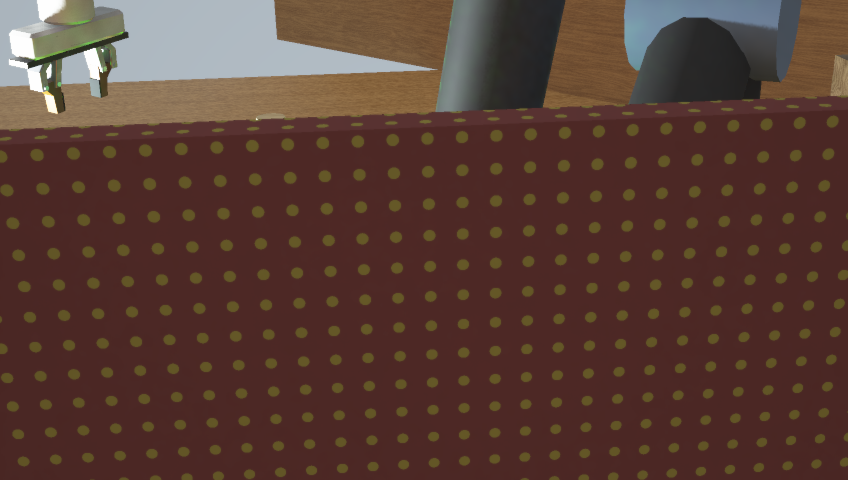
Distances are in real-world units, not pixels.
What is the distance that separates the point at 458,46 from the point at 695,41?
18.2 centimetres

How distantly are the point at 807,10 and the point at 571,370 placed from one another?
3.952 metres

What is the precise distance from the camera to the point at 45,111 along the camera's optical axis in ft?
15.746

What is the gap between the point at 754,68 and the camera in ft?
2.196

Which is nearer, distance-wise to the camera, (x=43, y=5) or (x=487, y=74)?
(x=487, y=74)

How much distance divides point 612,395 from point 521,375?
0.038m

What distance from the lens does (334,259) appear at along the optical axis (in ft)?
1.231

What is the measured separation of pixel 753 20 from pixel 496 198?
35.1 cm

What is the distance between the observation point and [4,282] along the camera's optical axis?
0.369 meters

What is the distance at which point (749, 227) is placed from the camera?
1.258 feet

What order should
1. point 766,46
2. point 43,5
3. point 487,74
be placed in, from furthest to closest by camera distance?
1. point 43,5
2. point 487,74
3. point 766,46

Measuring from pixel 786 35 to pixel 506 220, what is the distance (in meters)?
0.390

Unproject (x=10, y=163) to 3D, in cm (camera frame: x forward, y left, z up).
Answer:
(35.3, 14.2, 2.6)

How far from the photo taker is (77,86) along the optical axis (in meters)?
5.268

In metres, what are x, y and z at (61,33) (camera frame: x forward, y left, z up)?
(0.938, 0.332, 0.189)

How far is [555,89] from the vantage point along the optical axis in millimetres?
4936

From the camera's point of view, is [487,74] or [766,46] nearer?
[766,46]

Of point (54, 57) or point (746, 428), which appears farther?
point (54, 57)

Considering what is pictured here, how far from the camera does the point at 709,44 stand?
0.653 metres

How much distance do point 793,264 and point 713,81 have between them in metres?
0.282

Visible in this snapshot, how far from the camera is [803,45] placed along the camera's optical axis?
4.015 m

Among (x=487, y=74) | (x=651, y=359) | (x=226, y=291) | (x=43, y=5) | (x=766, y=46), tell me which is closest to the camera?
(x=226, y=291)

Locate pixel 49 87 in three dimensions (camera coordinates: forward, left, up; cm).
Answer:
(95.2, 34.8, 14.2)
